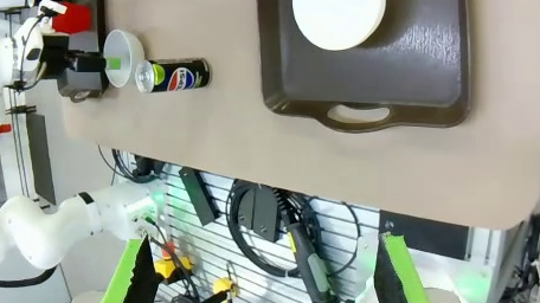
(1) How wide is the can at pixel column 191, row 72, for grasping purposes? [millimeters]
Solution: ~45 millimeters.
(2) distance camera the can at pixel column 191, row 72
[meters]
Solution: ~0.664 meters.
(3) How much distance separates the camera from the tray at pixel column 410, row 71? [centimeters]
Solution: ~46.8 centimeters.
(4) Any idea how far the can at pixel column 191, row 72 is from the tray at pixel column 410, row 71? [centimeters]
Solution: ~34.2 centimeters.
